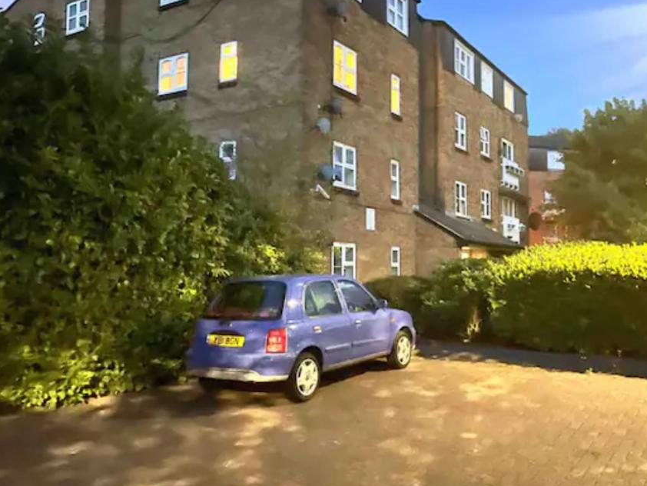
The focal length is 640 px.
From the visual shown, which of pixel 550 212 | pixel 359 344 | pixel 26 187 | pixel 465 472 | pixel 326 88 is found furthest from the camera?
pixel 550 212

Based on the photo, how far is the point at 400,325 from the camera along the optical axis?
10115mm

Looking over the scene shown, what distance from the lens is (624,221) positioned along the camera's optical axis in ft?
61.2

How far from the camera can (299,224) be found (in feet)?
43.1

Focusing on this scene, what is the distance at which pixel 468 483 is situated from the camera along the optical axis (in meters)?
5.13

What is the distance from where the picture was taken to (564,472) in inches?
211

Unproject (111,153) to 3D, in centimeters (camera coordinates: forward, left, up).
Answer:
(808, 262, 111)

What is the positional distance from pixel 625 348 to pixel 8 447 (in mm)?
9363

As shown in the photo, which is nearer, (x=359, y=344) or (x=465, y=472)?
(x=465, y=472)

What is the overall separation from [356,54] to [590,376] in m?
13.1

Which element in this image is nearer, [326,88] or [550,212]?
[326,88]

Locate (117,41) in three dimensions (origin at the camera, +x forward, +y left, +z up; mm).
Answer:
(21410, 6777, 6642)

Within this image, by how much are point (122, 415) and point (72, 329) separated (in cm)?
119

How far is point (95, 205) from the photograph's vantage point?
7911 millimetres

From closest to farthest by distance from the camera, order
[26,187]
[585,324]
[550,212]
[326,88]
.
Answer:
[26,187] → [585,324] → [326,88] → [550,212]

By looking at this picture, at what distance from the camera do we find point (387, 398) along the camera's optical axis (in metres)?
8.15

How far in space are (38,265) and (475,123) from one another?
79.3 ft

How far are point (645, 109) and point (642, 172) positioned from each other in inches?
77.1

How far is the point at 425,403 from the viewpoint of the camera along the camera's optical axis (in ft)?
25.9

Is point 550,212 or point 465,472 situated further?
point 550,212

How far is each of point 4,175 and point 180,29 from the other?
13.9 m

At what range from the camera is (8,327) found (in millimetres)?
7310

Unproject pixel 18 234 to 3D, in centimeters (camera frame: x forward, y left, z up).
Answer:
(739, 341, 9)
